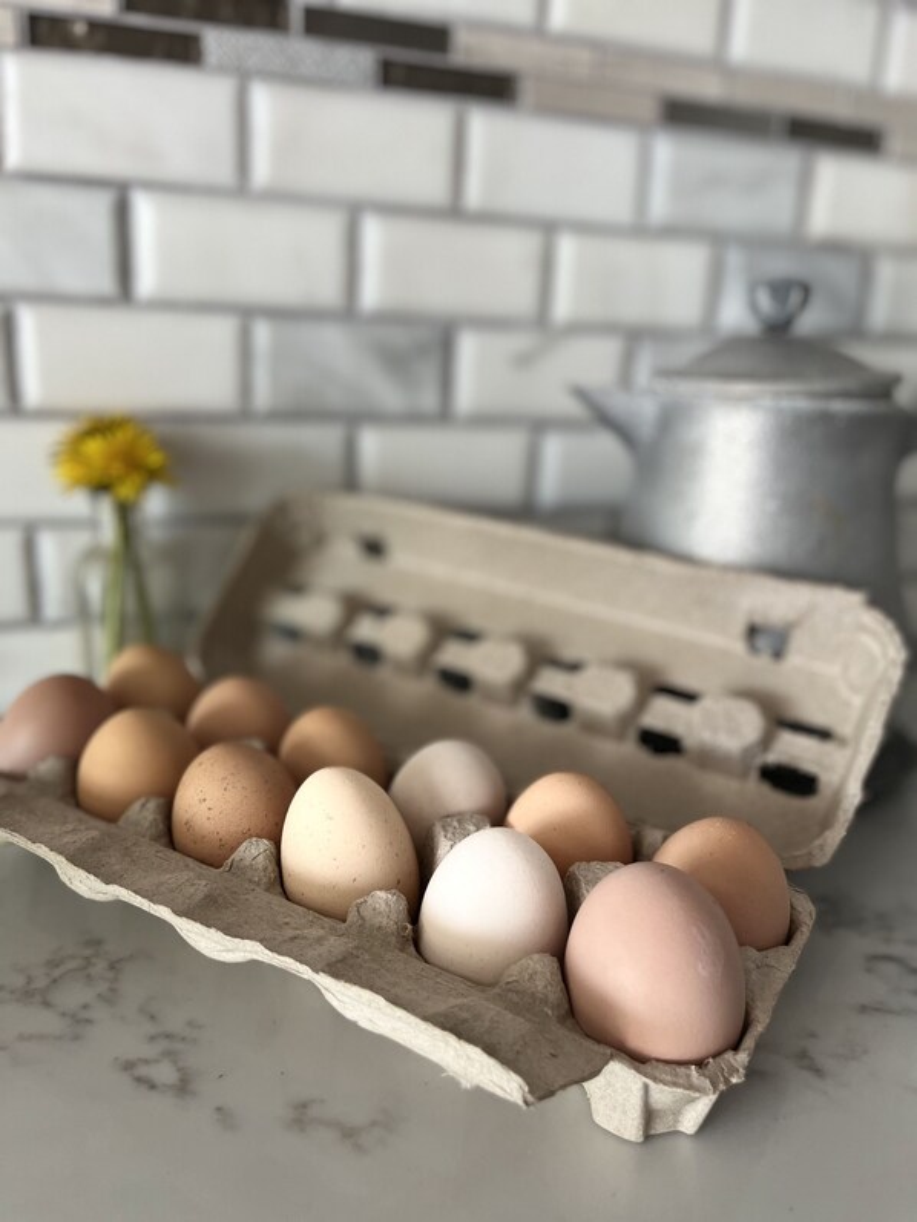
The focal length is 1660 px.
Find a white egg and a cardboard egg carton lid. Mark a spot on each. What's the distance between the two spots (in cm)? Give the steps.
White egg: at (493, 906), depth ~ 48.0 cm
Cardboard egg carton lid: at (571, 660), depth ~ 62.5 cm
Offset across the image ~ 7.5 cm
Depth offset = 62.5 - 48.0 = 14.5 cm
Distance = sqrt(offset across the image**2 + depth offset**2) = sqrt(7.5**2 + 14.5**2) = 16.3 cm
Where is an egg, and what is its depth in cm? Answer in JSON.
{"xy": [655, 966], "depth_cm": 45.2}
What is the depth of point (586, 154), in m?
0.741
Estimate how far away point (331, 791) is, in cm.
50.7
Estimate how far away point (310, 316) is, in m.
0.708
